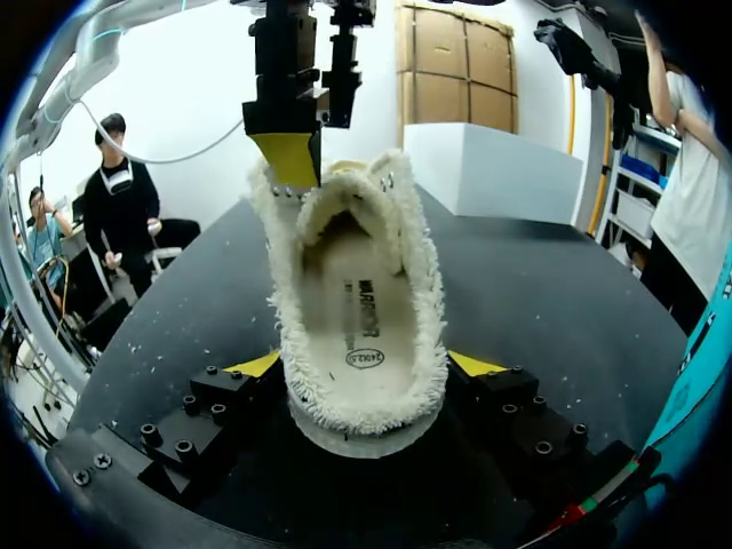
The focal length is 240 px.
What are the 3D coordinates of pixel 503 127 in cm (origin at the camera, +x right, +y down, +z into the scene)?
(89.3, -92.0, 116.6)

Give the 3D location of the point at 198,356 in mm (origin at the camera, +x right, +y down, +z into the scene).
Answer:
(-109, 56, 123)

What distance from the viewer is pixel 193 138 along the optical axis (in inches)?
46.03

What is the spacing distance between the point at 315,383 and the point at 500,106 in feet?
5.669

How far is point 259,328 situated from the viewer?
15.0 centimetres

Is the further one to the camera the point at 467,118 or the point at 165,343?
the point at 467,118

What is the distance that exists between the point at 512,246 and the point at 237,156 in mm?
1621

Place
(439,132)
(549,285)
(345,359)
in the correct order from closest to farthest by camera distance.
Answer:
(345,359) → (549,285) → (439,132)

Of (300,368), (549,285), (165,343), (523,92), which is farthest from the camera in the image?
(523,92)

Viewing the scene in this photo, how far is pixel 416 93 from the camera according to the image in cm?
107.1

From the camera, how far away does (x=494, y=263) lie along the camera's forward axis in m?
0.225

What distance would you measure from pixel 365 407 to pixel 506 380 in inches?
1.99

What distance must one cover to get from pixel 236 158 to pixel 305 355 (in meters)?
1.659

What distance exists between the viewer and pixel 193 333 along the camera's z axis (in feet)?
0.459

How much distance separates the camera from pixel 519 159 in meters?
0.293

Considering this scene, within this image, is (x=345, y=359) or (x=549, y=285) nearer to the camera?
(x=345, y=359)

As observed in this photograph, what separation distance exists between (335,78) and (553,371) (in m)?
0.250

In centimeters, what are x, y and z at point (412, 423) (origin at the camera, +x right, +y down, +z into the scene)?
(1.6, 5.3, 7.0)

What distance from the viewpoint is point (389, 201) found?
0.414 ft

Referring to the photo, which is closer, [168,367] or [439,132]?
[168,367]

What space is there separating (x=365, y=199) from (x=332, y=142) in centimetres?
140.5

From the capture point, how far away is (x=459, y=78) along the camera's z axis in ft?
3.321

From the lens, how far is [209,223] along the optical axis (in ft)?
4.925
